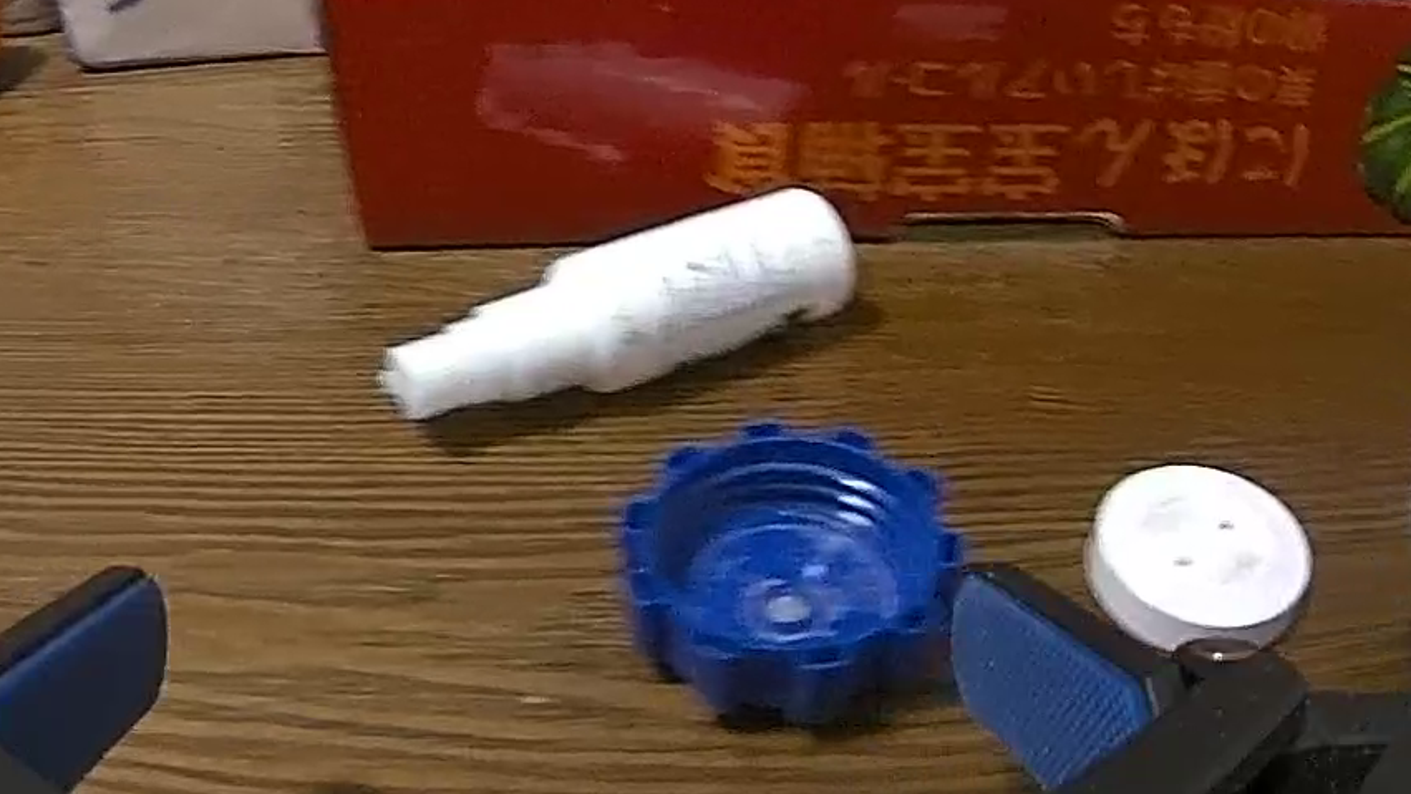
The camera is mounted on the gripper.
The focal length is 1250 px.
(1) Taking horizontal pixel position as a number rising toward the right, does the blue cap at pixel <786, 577> score lower than the white cap at pixel <1201, 556>?
Solution: yes
(2) Would the white cap at pixel <1201, 556> sit on the right once the photo is rotated through 180 degrees?
Solution: no
